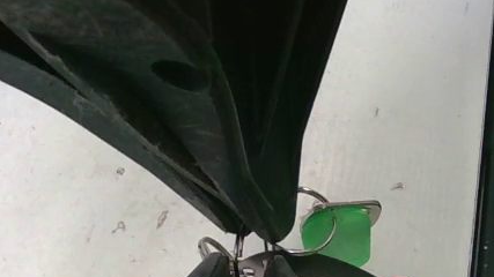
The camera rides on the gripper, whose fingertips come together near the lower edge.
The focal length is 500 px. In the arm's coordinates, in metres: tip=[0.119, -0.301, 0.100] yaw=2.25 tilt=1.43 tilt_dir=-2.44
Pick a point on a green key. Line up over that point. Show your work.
Green key: at (347, 244)
Going straight down, the gripper lands at: (247, 263)
Error right in the image ≈ 0.030 m
Error up in the image ≈ 0.008 m
Image right, in the arm's axes = (cos(yaw), sin(yaw)) = (cos(2.25), sin(2.25)) = (-0.628, 0.778)
Image up, in the arm's axes = (-sin(yaw), cos(yaw)) = (-0.778, -0.628)
Move = error right · image right + error up · image up = 0.030 · (-0.628, 0.778) + 0.008 · (-0.778, -0.628) = (-0.025, 0.018) m
Target = tip + move = (0.119, -0.301) + (-0.025, 0.018) = (0.094, -0.283) m
Length of the move = √((-0.025)² + 0.018²) = 0.031 m
Already lined up (within 0.02 m)? 0.031 ≥ 0.02, so no
